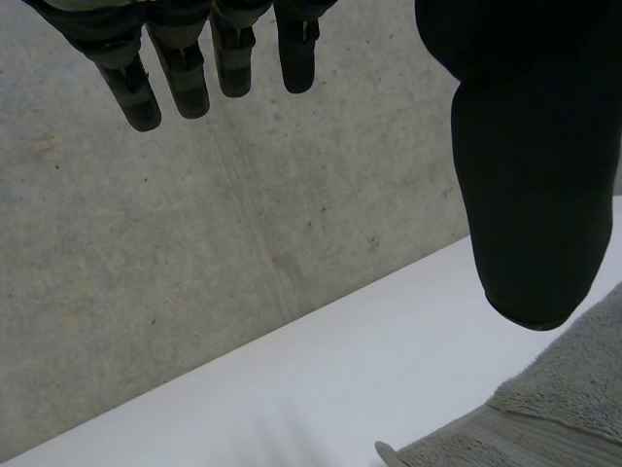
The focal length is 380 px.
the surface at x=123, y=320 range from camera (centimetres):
60
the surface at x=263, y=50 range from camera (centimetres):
67
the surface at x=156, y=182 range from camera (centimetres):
61
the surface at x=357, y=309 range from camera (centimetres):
63
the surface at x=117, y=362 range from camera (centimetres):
60
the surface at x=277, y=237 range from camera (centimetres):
69
